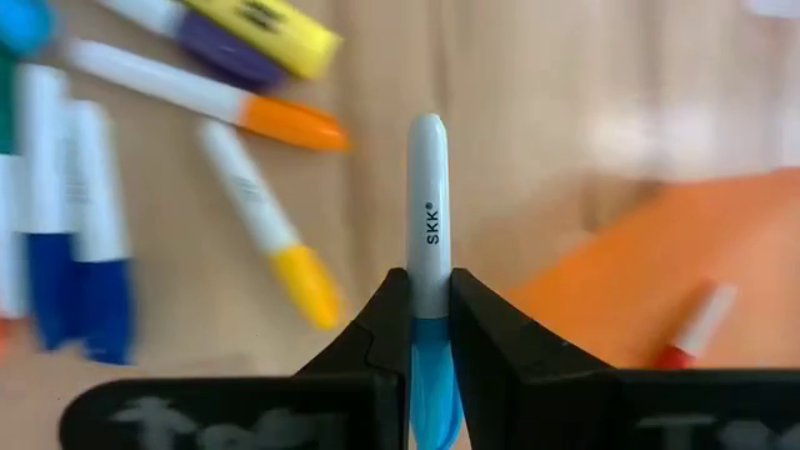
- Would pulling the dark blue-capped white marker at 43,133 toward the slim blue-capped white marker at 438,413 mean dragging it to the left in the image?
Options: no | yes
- no
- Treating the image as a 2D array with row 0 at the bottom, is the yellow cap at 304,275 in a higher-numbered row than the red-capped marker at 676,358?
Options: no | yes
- yes
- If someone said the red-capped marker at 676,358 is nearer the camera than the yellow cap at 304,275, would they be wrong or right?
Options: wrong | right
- wrong
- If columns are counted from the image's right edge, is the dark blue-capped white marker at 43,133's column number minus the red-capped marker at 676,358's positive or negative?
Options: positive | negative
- positive
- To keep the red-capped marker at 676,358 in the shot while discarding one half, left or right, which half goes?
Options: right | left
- left
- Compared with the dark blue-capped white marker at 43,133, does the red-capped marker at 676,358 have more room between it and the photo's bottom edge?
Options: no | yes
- no
